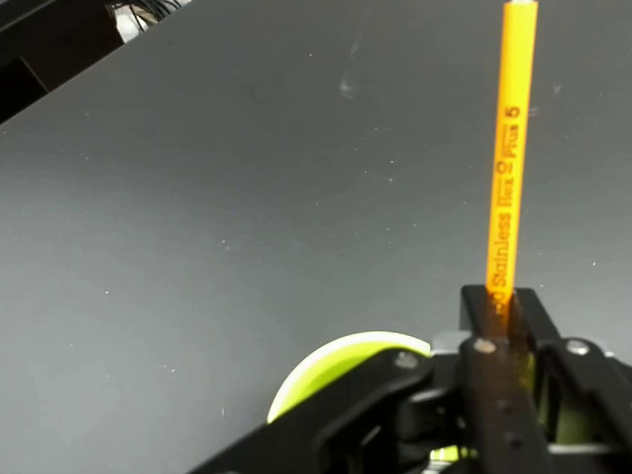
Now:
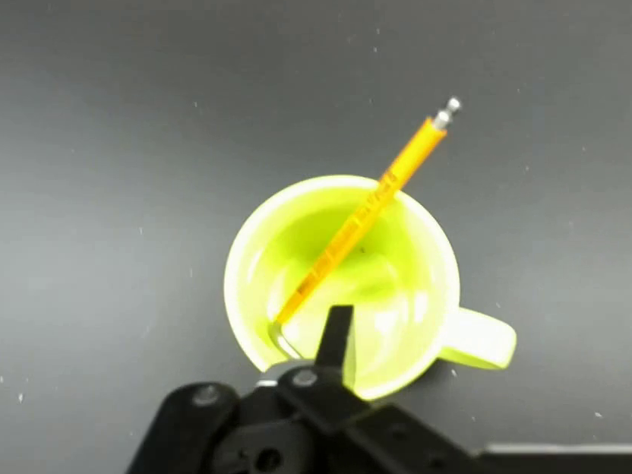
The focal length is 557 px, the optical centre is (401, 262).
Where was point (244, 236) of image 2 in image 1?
[287, 399]
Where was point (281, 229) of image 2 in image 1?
[319, 383]
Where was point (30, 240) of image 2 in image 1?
[65, 389]
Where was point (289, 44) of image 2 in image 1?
[311, 182]
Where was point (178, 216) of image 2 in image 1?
[209, 356]
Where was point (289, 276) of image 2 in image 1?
hidden
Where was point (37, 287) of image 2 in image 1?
[72, 437]
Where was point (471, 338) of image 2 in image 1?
out of view
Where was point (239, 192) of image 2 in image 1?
[268, 328]
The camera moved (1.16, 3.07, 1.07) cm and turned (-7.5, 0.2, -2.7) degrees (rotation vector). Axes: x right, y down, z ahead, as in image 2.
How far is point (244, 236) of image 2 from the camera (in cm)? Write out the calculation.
Same point in image 1: (287, 399)
Lens distortion: small
With the camera's turn undone = (287, 399) rotated by (7.5, -0.2, 2.7) degrees = (283, 318)
Shift in y = 318 - 236 = 82 px
Pixels from centre = 318 - 262 = 56 px
Depth = (focal length × move down - pixels from centre × move ahead) / shift = (557 × 3.07 - 56 × 1.07) / 82 = (1709.99 - 59.92) / 82 = 1650.07 / 82 = 20.1 cm
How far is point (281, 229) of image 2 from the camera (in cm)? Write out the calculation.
Same point in image 1: (319, 383)
Lens distortion: small
With the camera's turn undone = (319, 383) rotated by (7.5, -0.2, 2.7) degrees = (315, 304)
Shift in y = 304 - 229 = 75 px
Pixels from centre = 304 - 262 = 42 px
Depth = (focal length × move down - pixels from centre × move ahead) / shift = (557 × 3.07 - 42 × 1.07) / 75 = (1709.99 - 44.94) / 75 = 1665.05 / 75 = 22.2 cm
